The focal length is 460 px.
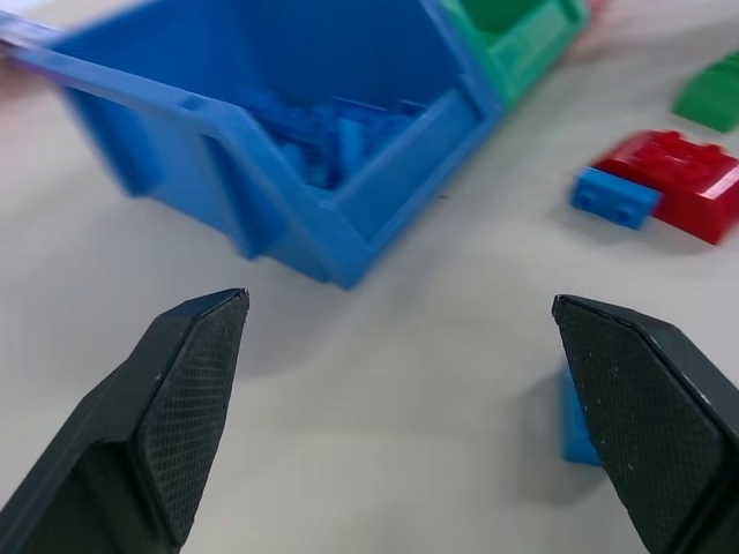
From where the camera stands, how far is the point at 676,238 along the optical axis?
18.8cm

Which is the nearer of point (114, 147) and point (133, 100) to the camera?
point (133, 100)

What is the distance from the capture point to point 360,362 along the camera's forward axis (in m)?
0.160

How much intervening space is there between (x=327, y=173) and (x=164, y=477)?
0.522 ft

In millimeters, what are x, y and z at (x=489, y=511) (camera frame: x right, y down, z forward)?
(32, 63, 122)

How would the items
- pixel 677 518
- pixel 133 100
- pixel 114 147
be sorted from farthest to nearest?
pixel 114 147
pixel 133 100
pixel 677 518

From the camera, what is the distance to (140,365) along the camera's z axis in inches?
2.61

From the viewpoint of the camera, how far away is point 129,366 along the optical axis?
0.066 meters

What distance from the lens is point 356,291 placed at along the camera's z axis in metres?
0.187

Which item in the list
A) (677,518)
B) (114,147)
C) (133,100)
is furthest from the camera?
(114,147)

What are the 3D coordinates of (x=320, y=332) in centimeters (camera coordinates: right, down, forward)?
(-1.8, 2.1, 17.2)

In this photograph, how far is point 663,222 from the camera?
196mm

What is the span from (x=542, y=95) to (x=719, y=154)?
112 mm

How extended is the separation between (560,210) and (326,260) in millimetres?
114

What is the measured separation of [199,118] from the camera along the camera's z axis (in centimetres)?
14.6

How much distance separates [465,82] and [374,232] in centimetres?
8.8

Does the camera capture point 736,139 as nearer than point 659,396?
No

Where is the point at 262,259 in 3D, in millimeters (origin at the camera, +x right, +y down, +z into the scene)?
(-49, -9, 208)

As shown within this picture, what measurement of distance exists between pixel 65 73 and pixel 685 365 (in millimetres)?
227

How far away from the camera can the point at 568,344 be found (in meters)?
0.097

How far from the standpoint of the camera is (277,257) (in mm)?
203

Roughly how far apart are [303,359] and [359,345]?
21mm

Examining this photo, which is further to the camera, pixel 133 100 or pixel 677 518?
pixel 133 100
